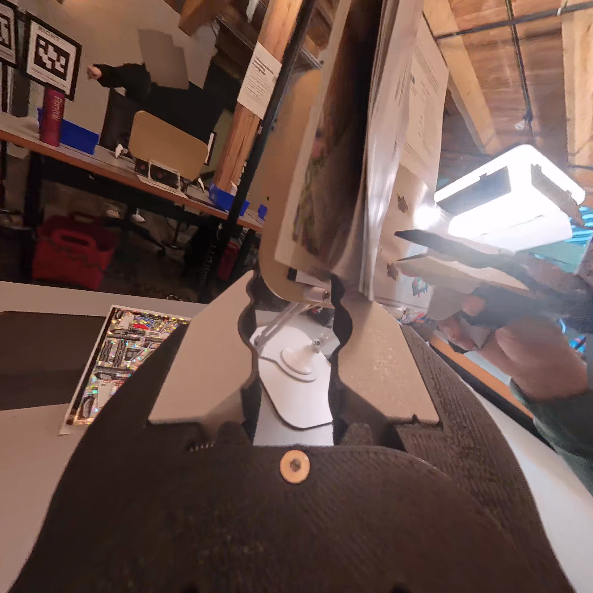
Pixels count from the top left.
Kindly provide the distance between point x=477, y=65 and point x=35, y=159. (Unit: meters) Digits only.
4.697
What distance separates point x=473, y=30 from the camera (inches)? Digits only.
91.4
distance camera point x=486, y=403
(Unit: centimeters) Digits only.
67.5
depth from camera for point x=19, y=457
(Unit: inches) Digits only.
6.9
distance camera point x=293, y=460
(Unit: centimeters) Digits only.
5.2
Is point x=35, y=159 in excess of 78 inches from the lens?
Nope.
